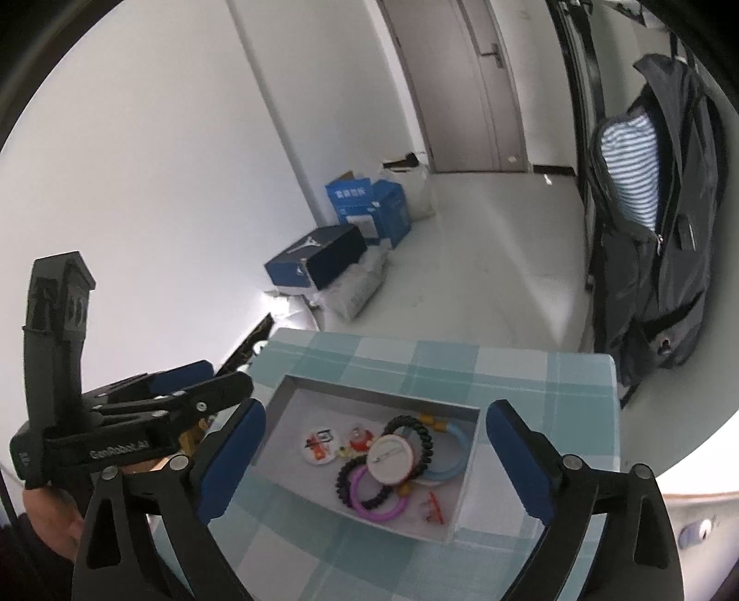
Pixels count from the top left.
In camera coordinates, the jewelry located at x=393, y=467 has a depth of two hundred millimetres.
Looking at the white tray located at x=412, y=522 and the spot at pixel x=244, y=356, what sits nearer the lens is the white tray located at x=412, y=522.
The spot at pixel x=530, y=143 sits one thousand six hundred eighteen millimetres from the camera.
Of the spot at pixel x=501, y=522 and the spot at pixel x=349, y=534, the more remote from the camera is the spot at pixel x=349, y=534.
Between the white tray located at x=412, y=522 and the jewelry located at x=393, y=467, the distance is fifty-one millimetres.
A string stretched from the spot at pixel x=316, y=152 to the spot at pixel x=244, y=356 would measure one thousand twenty-seven millimetres.
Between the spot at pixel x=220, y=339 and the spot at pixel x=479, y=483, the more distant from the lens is the spot at pixel x=220, y=339.
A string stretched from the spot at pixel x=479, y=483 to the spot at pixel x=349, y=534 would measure one hundred seventeen millimetres.
